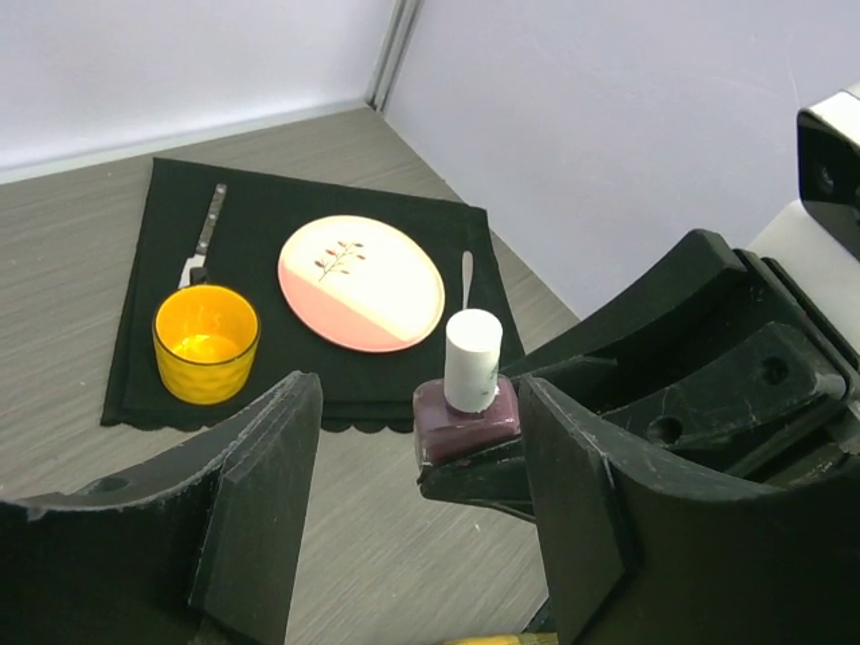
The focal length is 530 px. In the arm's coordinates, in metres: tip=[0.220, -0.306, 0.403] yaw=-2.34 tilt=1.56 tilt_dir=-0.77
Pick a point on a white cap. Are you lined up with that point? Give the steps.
White cap: pixel (473, 329)
Going straight down, the gripper lands at: (262, 625)
Error right in the image ≈ 0.009 m
Error up in the image ≈ 0.010 m
Image right, in the arm's axes = (cos(yaw), sin(yaw)) = (cos(-2.34), sin(-2.34)) = (-0.696, -0.718)
Image up, in the arm's axes = (-sin(yaw), cos(yaw)) = (0.718, -0.696)
Move = error right · image right + error up · image up = 0.009 · (-0.696, -0.718) + 0.010 · (0.718, -0.696) = (0.001, -0.013) m
Goal = tip + move = (0.220, -0.306) + (0.001, -0.013) = (0.221, -0.319) m
Length of the move = √(0.001² + (-0.013)²) = 0.013 m
Lined up (within 0.02 m)? 0.013 < 0.02, so yes
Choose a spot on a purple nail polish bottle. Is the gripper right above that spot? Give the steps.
Purple nail polish bottle: pixel (466, 413)
Going straight down, the gripper lands at: (262, 625)
Error right in the image ≈ 0.021 m
Error up in the image ≈ 0.004 m
Image right, in the arm's axes = (cos(yaw), sin(yaw)) = (cos(-2.34), sin(-2.34)) = (-0.696, -0.718)
Image up, in the arm's axes = (-sin(yaw), cos(yaw)) = (0.718, -0.696)
Move = error right · image right + error up · image up = 0.021 · (-0.696, -0.718) + 0.004 · (0.718, -0.696) = (-0.012, -0.018) m
Goal = tip + move = (0.220, -0.306) + (-0.012, -0.018) = (0.208, -0.324) m
Length of the move = √((-0.012)² + (-0.018)²) = 0.022 m
Lined up (within 0.02 m)? 0.022 ≥ 0.02, so no
